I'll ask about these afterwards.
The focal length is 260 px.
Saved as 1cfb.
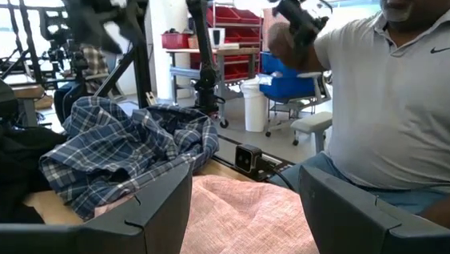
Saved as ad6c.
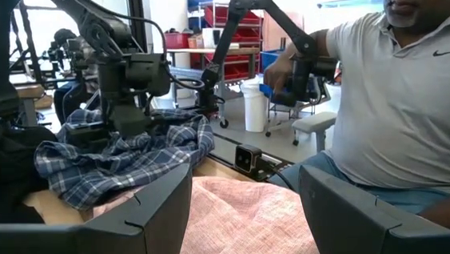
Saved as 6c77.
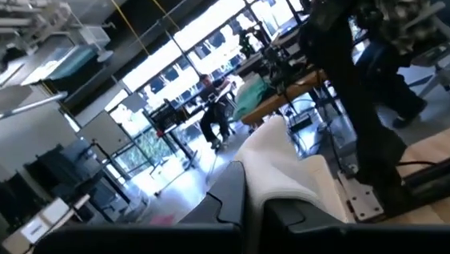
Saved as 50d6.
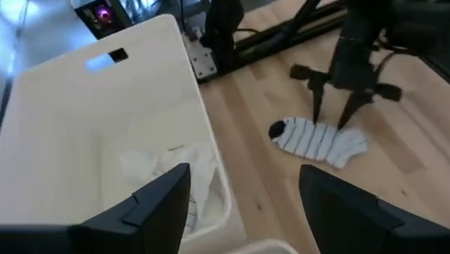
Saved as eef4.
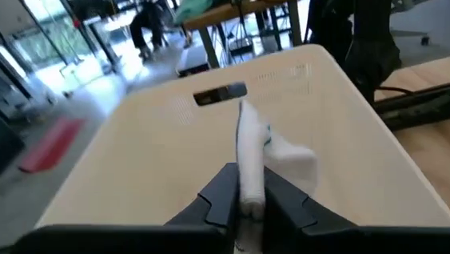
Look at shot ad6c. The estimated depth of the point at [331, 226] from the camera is 0.078m.
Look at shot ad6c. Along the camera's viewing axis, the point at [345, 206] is 0.071m out.
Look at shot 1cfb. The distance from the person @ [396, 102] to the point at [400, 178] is 0.202m.
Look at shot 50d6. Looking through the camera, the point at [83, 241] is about 0.037m away.
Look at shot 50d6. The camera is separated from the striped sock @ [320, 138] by 0.489m.
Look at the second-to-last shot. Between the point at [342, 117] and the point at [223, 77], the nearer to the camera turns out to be the point at [342, 117].
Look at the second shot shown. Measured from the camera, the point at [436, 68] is 0.524m away.
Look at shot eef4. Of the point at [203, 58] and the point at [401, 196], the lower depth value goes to the point at [401, 196].
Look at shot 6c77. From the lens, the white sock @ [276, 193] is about 0.075m away.
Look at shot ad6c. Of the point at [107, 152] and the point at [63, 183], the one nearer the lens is the point at [63, 183].
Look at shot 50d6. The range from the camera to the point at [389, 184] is 0.423m.
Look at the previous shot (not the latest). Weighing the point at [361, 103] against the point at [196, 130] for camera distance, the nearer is the point at [361, 103].
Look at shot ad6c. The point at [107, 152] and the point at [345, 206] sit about 0.452m from each other.
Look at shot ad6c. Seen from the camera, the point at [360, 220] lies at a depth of 0.064m.
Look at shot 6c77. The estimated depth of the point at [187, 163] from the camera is 4.411m.
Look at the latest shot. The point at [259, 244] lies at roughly 0.084m from the camera.
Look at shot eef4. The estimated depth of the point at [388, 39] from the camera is 0.383m.
